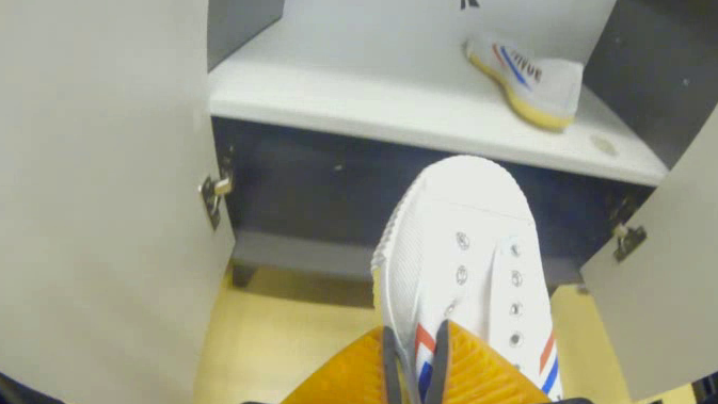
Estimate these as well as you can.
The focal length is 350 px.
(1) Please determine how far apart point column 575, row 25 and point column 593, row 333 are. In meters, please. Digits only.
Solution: 0.461
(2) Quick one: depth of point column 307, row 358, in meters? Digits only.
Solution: 0.310
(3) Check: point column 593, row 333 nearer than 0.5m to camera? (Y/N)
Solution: Y
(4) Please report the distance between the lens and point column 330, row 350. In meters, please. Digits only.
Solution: 0.319
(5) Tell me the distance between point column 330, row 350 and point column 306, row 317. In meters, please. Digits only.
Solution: 0.047
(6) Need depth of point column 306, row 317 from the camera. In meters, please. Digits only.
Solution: 0.341
